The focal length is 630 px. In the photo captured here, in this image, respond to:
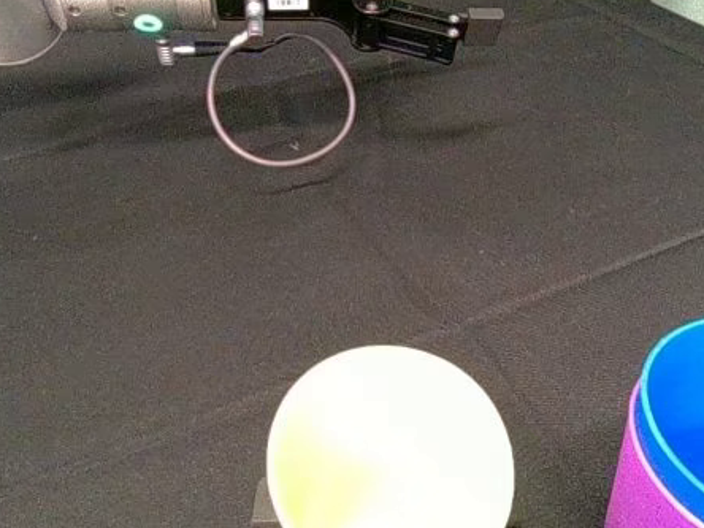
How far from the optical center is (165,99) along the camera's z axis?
1.559 ft

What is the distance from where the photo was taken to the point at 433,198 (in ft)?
1.195

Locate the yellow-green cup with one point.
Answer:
[389,474]

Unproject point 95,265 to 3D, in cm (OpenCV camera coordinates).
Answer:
(-13.8, 0.1, 33.4)

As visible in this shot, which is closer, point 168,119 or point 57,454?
point 57,454

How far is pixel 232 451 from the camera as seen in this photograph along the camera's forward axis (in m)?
0.245

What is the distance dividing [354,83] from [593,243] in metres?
0.229

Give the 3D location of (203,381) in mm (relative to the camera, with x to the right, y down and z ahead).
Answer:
(-65, 52, 272)

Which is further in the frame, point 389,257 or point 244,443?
point 389,257

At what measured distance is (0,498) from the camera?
233mm

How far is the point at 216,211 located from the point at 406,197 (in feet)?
0.364

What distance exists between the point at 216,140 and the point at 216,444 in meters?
0.240

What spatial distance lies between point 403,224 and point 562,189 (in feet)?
0.318

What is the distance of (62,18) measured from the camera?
32.9 centimetres

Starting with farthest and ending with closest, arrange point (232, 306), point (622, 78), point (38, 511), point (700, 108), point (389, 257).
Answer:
1. point (622, 78)
2. point (700, 108)
3. point (389, 257)
4. point (232, 306)
5. point (38, 511)

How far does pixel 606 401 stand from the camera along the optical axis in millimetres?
254

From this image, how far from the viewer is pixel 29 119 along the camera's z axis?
462mm

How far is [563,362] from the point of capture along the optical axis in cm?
27.1
